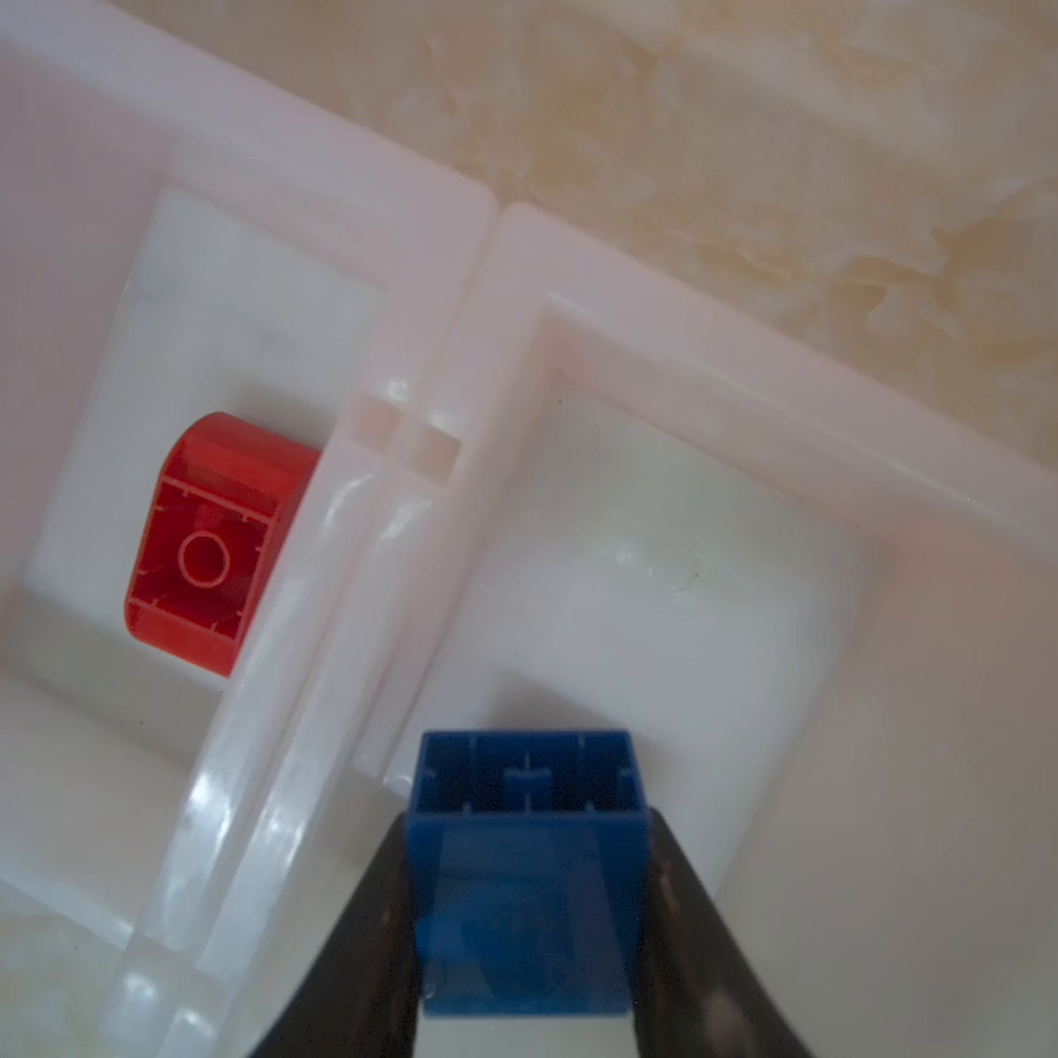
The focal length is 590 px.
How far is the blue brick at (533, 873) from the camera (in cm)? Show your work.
Real size ≈ 3.1 cm
Edges: (411, 874), (645, 873)
Size in pixels = √((645 - 411)² + (874 - 873)²) = 234 px
Distance = focal length × real size / size in pixels = 590 × 3.1 / 234 = 7.8 cm
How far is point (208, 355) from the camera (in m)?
0.166
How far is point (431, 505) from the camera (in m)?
0.086
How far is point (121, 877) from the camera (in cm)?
14.1
